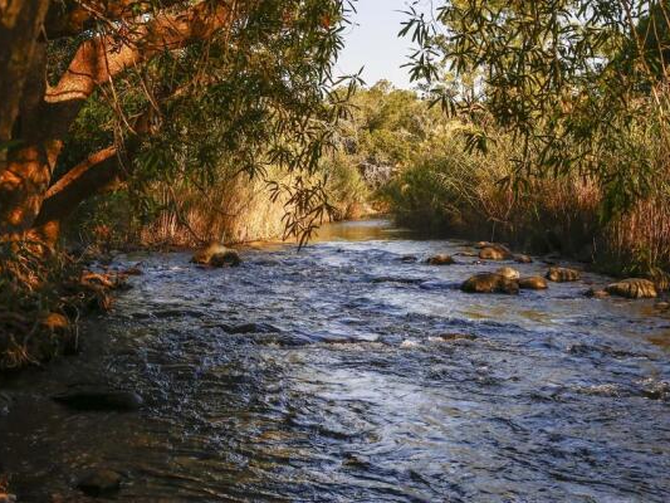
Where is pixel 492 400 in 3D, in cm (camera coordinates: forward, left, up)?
(681, -133, -126)

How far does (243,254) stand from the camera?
17.8 meters

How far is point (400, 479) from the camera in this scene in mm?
5042

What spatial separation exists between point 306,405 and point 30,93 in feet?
11.5

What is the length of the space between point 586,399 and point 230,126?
3.74 metres

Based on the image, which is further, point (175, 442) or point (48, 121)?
point (48, 121)

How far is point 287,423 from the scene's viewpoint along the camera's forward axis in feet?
20.4

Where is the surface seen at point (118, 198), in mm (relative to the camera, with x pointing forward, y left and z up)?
(10808, 2905, 718)

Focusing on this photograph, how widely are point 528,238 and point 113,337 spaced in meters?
12.3

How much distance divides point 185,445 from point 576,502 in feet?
8.51

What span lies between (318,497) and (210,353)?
3.94m

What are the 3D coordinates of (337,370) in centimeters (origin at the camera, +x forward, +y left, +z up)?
(788, -2, -116)

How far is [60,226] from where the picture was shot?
339 inches

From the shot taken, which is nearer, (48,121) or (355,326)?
(48,121)

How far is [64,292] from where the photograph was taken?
9.19 m

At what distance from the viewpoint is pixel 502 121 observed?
4734 millimetres

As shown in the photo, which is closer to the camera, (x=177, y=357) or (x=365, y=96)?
(x=177, y=357)

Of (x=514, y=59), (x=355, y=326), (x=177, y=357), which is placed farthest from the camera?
(x=355, y=326)

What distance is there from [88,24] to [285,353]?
12.6 ft

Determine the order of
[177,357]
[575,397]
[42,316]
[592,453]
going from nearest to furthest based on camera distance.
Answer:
[42,316]
[592,453]
[575,397]
[177,357]

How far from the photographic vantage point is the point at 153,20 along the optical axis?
231 inches

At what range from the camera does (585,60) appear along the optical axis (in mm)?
4623

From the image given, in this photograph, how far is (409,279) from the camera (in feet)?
46.6
